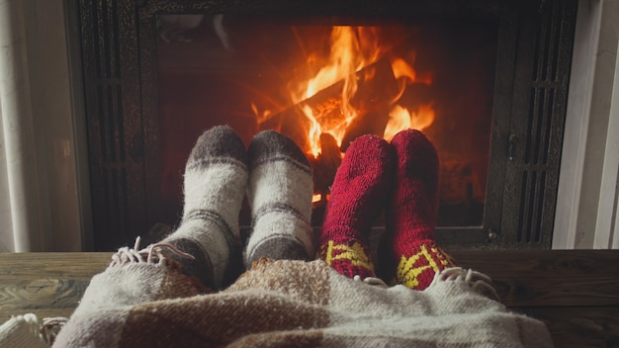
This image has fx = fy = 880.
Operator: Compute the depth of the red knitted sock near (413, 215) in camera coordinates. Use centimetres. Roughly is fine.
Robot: 133
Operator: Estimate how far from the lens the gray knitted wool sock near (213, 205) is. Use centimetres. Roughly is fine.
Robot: 131
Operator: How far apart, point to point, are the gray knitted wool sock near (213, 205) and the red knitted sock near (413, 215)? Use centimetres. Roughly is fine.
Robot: 30
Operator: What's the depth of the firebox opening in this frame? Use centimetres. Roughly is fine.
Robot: 182
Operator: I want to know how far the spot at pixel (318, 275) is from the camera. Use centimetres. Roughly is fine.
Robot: 100
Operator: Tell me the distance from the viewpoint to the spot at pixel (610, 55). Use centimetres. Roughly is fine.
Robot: 165
